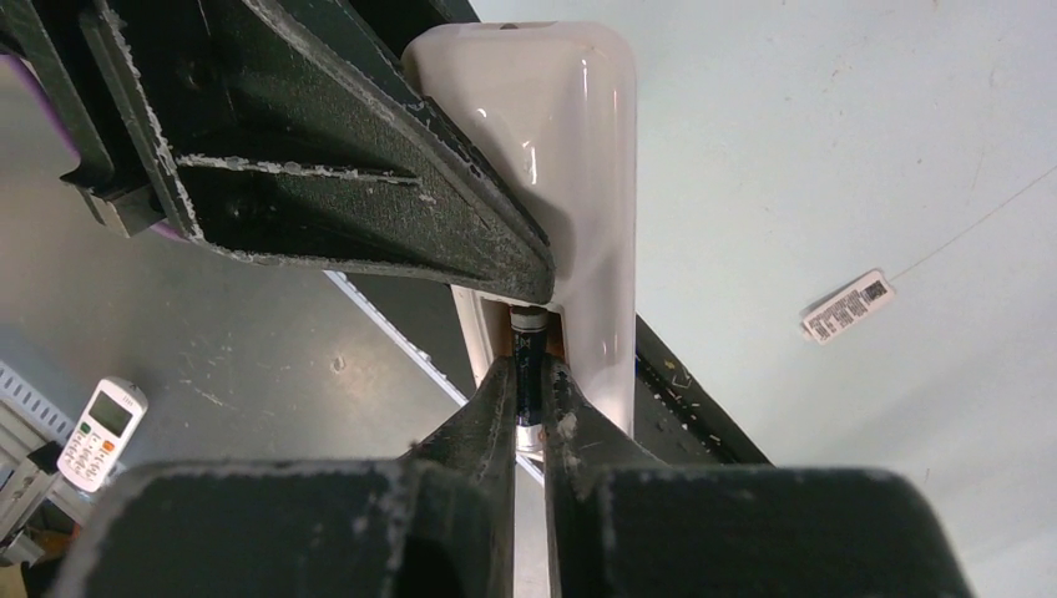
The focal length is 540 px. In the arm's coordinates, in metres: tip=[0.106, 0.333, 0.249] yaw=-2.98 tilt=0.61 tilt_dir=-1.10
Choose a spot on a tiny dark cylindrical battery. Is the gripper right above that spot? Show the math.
Tiny dark cylindrical battery: pixel (526, 317)
Spot straight below the gripper: (603, 224)
Offset right in the picture ≈ 0.002 m
Offset up in the picture ≈ 0.018 m (measured in the arm's xy plane; from this camera angle, the point appears below the landing spot)
Picture right, in the arm's axes = (cos(yaw), sin(yaw)) = (cos(-2.98), sin(-2.98)) = (-0.987, -0.161)
Picture up, in the arm's axes = (-sin(yaw), cos(yaw)) = (0.161, -0.987)
Move = offset right × picture right + offset up × picture up = 0.002 × (-0.987, -0.161) + 0.018 × (0.161, -0.987) = (0.001, -0.018) m
New position = tip + move = (0.106, 0.333) + (0.001, -0.018) = (0.107, 0.315) m
Length of the move = √(0.001² + (-0.018)²) = 0.018 m
Lined up (within 0.02 m)? 0.018 < 0.02, so yes
